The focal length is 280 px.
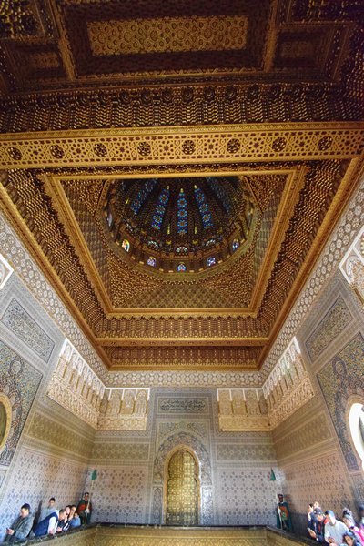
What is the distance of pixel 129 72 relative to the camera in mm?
3174

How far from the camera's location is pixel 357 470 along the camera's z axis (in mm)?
3430

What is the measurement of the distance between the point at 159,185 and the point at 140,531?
8.83 m

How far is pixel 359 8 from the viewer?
2.46m

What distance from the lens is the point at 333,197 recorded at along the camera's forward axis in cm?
355

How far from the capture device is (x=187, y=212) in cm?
929

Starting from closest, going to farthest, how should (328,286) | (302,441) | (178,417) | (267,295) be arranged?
(328,286) < (302,441) < (267,295) < (178,417)

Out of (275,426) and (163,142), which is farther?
(275,426)

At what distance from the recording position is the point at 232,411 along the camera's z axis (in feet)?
23.2

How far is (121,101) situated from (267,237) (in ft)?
10.6

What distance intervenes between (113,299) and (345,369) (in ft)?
16.4

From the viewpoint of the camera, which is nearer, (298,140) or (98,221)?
(298,140)

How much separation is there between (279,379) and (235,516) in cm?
301

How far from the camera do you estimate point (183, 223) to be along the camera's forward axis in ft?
29.9

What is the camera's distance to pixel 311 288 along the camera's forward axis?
176 inches

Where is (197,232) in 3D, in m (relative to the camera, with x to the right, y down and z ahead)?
(0.48, -1.30, 8.91)

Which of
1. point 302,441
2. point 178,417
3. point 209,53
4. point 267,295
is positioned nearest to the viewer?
point 209,53

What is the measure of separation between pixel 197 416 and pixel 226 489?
62.2 inches

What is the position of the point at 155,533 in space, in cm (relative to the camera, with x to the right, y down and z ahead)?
(-51, 493, 526)

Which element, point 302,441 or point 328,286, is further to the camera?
point 302,441

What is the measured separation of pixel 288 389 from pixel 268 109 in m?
4.93

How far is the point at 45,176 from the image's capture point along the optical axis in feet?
12.8

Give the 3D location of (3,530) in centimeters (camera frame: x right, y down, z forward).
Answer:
(-230, 331, 358)
